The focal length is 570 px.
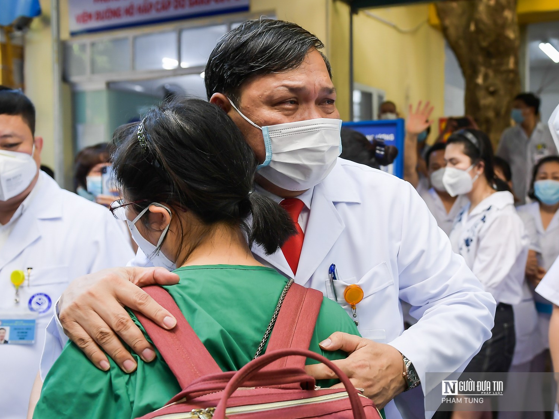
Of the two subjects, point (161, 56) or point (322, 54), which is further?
point (161, 56)

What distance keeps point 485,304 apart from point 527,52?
8502 millimetres

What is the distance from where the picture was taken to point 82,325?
1130 millimetres

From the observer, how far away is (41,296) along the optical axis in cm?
248

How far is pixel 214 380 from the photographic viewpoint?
96 centimetres

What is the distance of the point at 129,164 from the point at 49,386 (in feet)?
1.64

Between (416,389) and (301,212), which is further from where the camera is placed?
(301,212)

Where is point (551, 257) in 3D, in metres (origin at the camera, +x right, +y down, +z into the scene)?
(2.17, 0.39, 4.52)

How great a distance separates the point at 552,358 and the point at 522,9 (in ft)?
22.3

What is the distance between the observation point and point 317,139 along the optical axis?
1.69 m

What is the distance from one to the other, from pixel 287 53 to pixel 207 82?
13.8 inches

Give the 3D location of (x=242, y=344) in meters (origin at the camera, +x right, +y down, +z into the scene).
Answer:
(-0.07, 0.26, 1.10)

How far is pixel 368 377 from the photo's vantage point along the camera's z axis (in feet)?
4.05

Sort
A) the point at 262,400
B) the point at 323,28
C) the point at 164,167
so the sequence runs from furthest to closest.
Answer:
1. the point at 323,28
2. the point at 164,167
3. the point at 262,400

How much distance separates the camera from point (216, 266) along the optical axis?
120 cm

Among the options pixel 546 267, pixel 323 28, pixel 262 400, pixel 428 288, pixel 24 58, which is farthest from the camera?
pixel 24 58

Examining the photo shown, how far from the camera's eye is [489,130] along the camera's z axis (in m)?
6.97

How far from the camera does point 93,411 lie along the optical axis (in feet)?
3.36

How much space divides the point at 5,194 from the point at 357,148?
1792mm

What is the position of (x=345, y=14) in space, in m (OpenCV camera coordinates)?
(0.72, -2.13, 6.28)

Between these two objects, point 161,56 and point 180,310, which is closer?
point 180,310

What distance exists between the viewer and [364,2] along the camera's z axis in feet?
19.5

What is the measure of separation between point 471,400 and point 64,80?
264 inches
